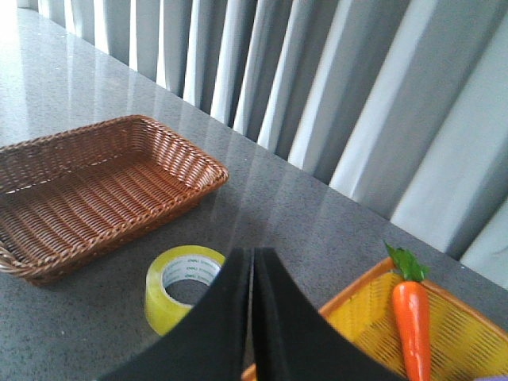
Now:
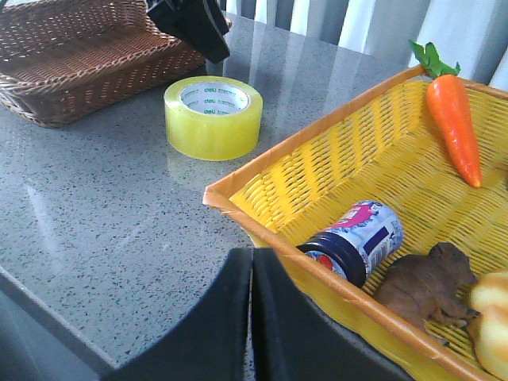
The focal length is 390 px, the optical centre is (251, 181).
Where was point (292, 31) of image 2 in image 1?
[289, 162]
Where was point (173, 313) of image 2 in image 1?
out of view
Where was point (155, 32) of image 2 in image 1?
[159, 160]
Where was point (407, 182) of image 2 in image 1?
out of view
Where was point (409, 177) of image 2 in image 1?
out of view
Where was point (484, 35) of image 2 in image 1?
[461, 216]
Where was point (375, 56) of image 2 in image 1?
[361, 204]
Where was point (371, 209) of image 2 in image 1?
out of view
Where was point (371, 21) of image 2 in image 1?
[360, 173]
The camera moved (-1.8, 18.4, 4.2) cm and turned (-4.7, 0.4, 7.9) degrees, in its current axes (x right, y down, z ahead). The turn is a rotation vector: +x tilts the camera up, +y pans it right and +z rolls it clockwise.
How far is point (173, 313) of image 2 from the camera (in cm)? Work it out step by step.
Same point in image 1: out of view, so can't triangulate
Depth by eye ≈ 28.2 cm
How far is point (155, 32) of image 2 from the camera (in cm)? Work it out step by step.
Same point in image 1: (159, 160)
Lens distortion: small
With the camera's turn undone = (159, 160) rotated by (4.7, -0.4, -7.9) degrees = (151, 141)
Disparity in y = 141 - 32 = 109 px
Pixels from centre = 141 - 181 = -40 px
Depth = (focal length * move down - pixels from centre * move ahead) / disparity = (390 * 18.4 - (-40) * 4.2) / 109 = (7176 - (-168)) / 109 = 7344 / 109 = 67.4 cm
